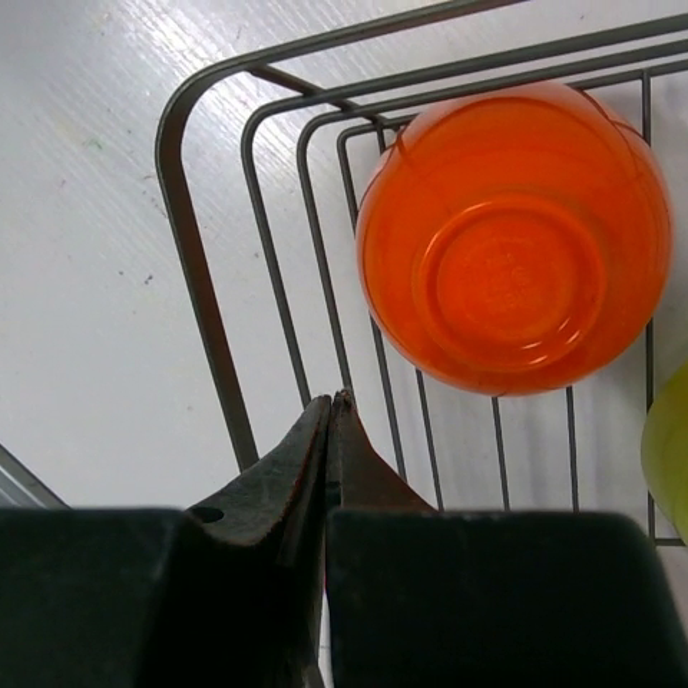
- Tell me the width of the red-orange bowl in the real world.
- around 8.8 centimeters
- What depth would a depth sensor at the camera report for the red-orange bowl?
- around 15.7 centimeters
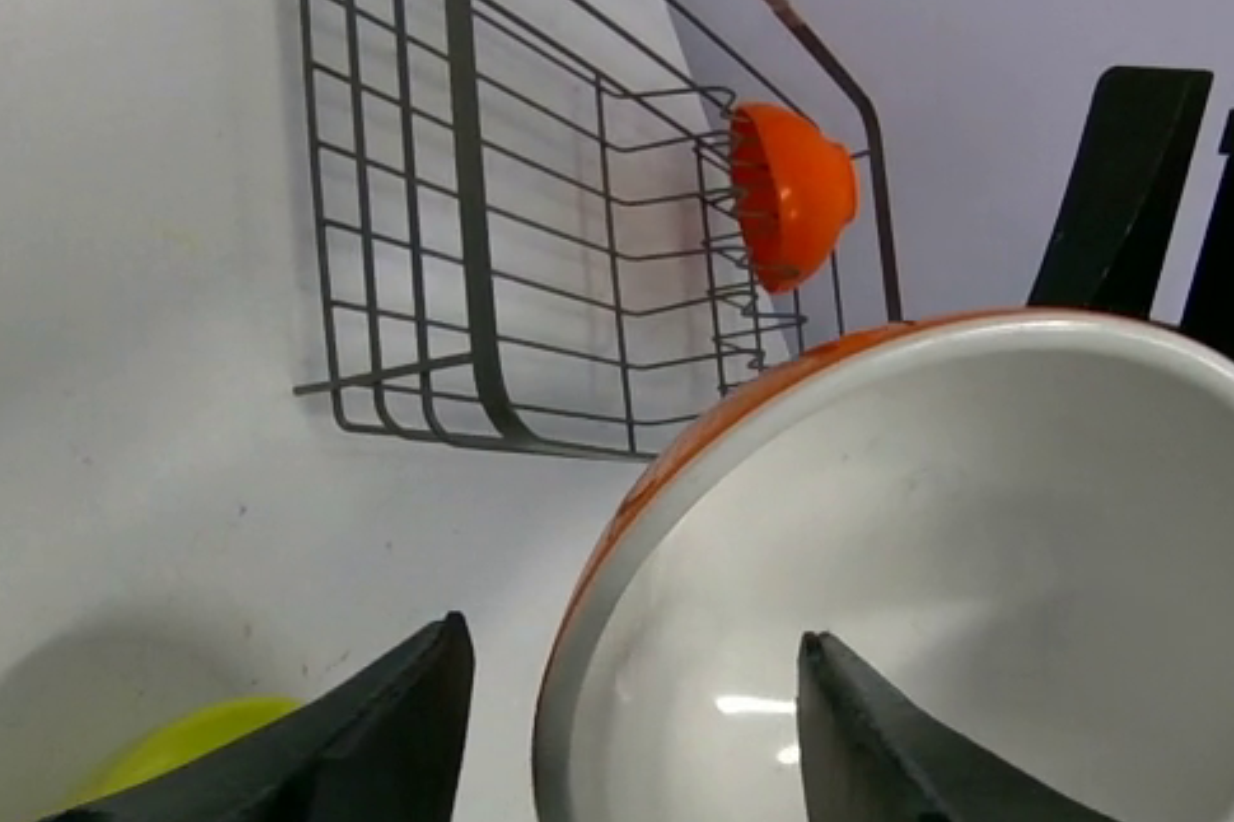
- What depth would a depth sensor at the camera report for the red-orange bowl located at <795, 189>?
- around 54.3 centimeters
